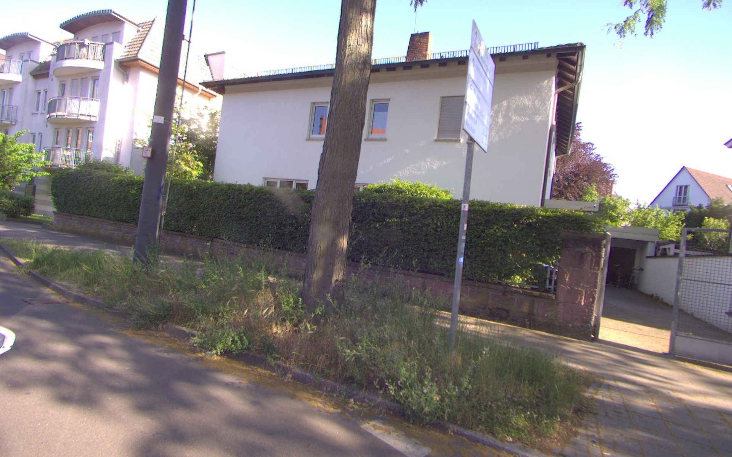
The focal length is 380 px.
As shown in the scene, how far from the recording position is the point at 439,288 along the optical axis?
752cm

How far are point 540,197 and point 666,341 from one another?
5206 mm

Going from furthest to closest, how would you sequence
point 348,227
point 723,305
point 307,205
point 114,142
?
point 114,142, point 723,305, point 307,205, point 348,227

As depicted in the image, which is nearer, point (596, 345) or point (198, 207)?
point (596, 345)

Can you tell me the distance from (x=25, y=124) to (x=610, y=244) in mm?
33278

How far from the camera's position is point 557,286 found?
6733 millimetres

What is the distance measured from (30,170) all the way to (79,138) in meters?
2.93

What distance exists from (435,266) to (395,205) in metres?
1.51

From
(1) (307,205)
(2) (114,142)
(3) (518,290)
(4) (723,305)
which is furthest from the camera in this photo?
(2) (114,142)

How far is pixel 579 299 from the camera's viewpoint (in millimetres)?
6421

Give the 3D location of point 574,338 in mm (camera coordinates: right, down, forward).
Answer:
(3530, 1645, 6419)

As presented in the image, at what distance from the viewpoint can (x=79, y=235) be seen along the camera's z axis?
13452 millimetres

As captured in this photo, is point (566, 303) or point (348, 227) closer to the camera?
point (348, 227)

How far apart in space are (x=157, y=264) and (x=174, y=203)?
497cm

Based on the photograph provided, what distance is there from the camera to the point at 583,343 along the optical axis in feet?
20.3

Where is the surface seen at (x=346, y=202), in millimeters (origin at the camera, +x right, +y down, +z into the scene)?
(-269, -442, 4796)

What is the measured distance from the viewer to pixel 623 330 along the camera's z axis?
773 cm

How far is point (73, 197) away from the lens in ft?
44.2

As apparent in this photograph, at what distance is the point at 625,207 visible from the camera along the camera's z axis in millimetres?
27985

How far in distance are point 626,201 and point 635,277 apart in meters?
12.4

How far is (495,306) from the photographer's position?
7.04 metres

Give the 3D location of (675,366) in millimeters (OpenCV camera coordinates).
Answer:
(4487, 1789, 5485)
